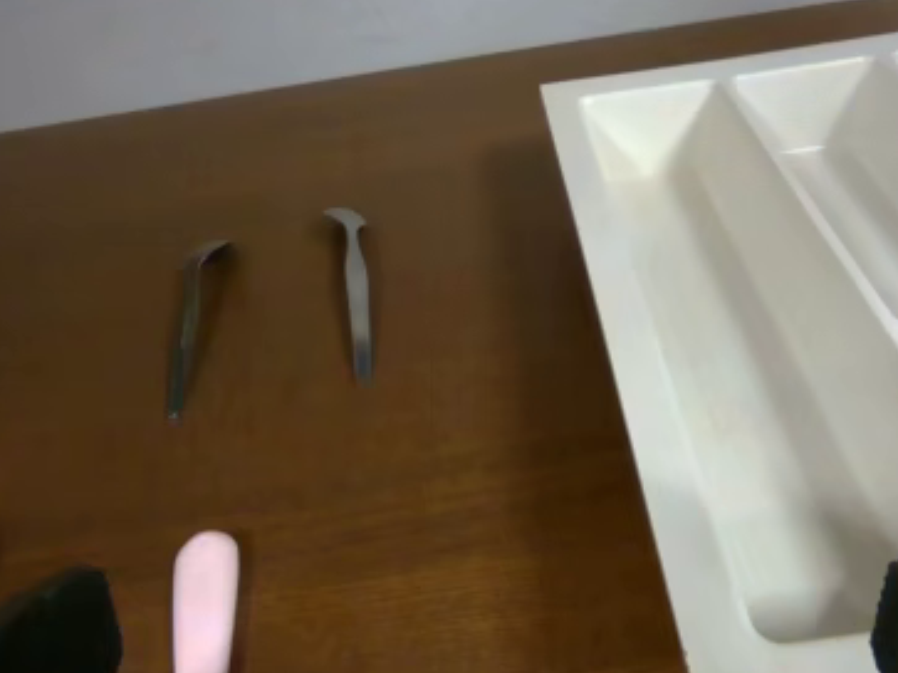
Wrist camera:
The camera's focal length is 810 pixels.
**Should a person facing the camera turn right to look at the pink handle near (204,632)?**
yes

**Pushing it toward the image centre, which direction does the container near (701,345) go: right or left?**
left

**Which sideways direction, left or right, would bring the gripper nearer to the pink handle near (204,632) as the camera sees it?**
left

